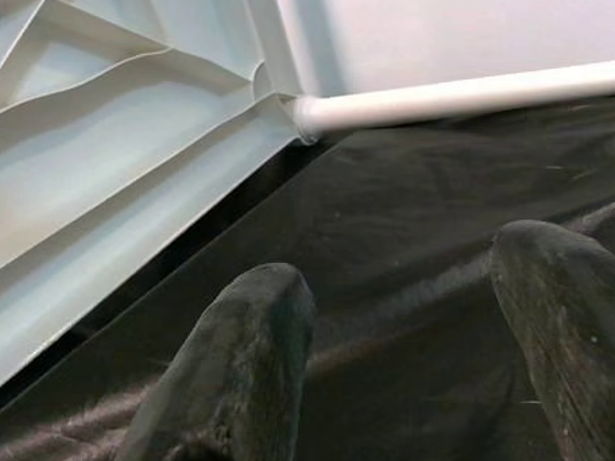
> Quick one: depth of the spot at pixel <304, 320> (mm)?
Approximately 94 mm.
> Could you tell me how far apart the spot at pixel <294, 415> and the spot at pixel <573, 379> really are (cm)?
Estimated: 3.9 cm.
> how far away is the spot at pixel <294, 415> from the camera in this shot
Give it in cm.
Estimated at 8.2 cm.
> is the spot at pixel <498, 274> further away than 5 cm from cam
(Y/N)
Y
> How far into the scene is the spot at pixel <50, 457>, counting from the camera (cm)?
Its depth is about 24.6 cm.
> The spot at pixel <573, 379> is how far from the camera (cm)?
About 6.6 cm from the camera.
